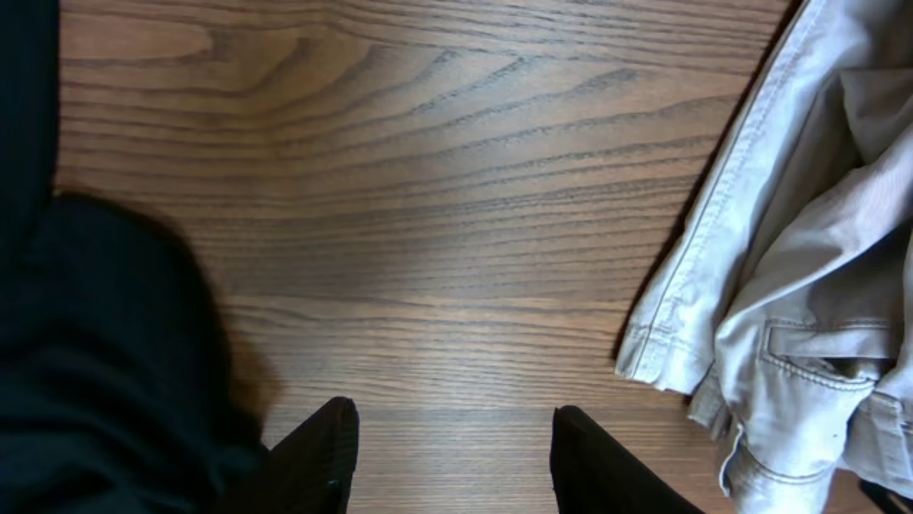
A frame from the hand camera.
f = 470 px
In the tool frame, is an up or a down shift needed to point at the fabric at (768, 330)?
The gripper should go down.

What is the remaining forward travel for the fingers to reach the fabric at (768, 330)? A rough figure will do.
About 12 cm, forward only.

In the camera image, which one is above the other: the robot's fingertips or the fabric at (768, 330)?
In the camera image, the fabric at (768, 330) is above the robot's fingertips.

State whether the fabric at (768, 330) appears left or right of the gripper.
Easy: right.

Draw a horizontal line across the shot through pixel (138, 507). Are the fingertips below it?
No.

